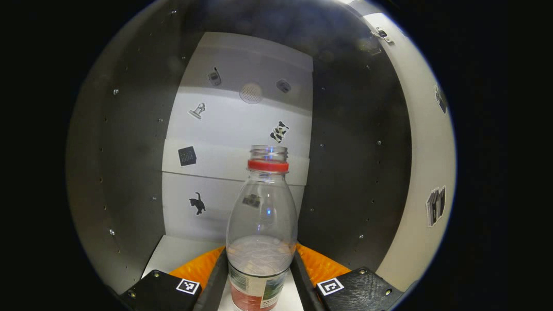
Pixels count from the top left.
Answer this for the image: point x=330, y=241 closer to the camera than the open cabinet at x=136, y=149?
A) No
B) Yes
A
